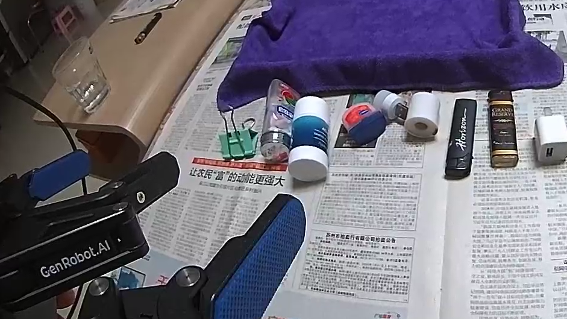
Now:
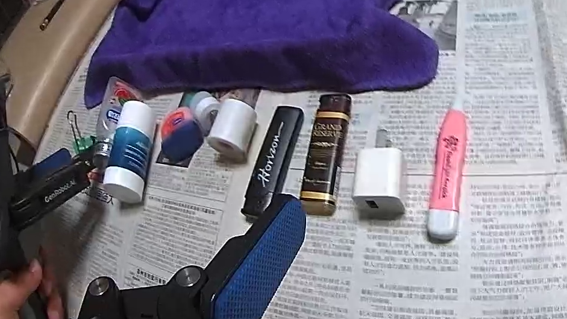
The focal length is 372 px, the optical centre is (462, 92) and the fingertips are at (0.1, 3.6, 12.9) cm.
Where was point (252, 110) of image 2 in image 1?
[437, 101]
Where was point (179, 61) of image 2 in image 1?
[355, 67]
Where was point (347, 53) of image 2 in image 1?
[511, 62]
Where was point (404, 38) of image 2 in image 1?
[542, 53]
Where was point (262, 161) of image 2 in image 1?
[456, 134]
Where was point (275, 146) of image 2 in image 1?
[464, 124]
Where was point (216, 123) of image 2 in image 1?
[412, 109]
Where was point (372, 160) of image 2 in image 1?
[548, 123]
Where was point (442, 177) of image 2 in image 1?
out of view
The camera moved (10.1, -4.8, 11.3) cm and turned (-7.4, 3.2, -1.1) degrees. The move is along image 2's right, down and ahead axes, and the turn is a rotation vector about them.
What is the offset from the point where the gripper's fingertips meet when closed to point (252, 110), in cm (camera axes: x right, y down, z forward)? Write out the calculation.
Match in image 1: (437, 101)
Lens distortion: too large to triangulate
Depth by eye ≈ 22.2 cm
Right of the camera ≈ -14.2 cm
Down from the camera ≈ 1.2 cm
Offset = (right, down, depth) - fingertips = (-14.2, 1.2, 22.2) - (0.1, 3.6, 12.9) = (-14.3, -2.4, 9.3) cm
If I closed now, would that point be between the fingertips? no
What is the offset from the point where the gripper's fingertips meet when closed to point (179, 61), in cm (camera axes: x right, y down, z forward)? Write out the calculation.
Match in image 1: (355, 67)
Lens distortion: too large to triangulate
Depth by eye ≈ 23.3 cm
Right of the camera ≈ -22.6 cm
Down from the camera ≈ -2.5 cm
Offset = (right, down, depth) - fingertips = (-22.6, -2.5, 23.3) - (0.1, 3.6, 12.9) = (-22.7, -6.1, 10.4) cm
If I closed now, would that point be between the fingertips? no
